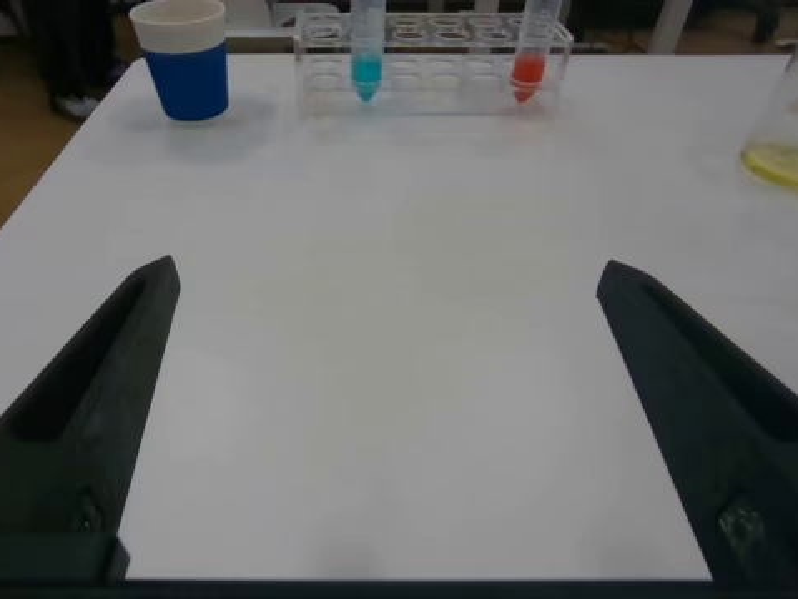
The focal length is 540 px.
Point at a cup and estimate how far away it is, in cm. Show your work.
Pixel: (180, 25)
Opposite edges: (146, 61), (224, 59)
Span in pixels = √((224 − 146)² + (61 − 59)²) = 78 px
Real span ≈ 6.4 cm
Depth = focal length × real span / span in pixels = 540 × 6.4 / 78 = 44.3 cm
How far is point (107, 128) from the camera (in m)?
0.481
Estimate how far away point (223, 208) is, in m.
0.390
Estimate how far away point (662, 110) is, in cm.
51.4
